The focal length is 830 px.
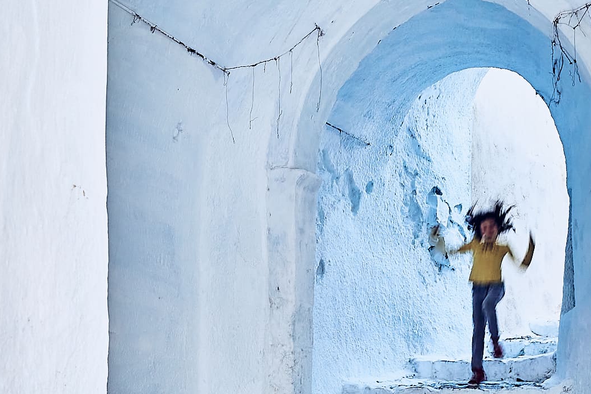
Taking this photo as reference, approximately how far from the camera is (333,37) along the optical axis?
4992mm

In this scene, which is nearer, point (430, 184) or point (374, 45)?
point (374, 45)

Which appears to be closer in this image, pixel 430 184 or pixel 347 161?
pixel 347 161

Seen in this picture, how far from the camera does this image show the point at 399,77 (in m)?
7.69

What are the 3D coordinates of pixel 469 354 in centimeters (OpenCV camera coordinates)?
(206, 187, 973)

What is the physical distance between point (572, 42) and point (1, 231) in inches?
155

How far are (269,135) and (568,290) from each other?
11.4ft

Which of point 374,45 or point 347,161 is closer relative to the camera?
point 374,45

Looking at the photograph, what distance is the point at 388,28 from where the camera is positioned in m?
5.30

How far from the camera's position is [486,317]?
706 cm

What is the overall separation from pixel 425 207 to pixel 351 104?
2.50m

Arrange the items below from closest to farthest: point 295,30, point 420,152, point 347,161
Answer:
point 295,30 < point 347,161 < point 420,152

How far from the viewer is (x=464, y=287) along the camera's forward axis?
10.2m

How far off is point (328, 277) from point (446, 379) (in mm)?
1535

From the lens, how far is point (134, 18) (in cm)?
437

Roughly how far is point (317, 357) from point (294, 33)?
128 inches

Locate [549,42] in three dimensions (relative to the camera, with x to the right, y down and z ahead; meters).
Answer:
(1.83, -1.11, 6.09)

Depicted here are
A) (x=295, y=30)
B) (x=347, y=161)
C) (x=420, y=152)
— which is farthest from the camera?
(x=420, y=152)

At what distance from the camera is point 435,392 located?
6.22m

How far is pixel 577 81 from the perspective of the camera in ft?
20.5

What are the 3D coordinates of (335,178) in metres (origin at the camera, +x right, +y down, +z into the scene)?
(0.38, -0.17, 7.76)

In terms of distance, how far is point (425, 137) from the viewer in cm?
976

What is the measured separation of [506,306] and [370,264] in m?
4.28
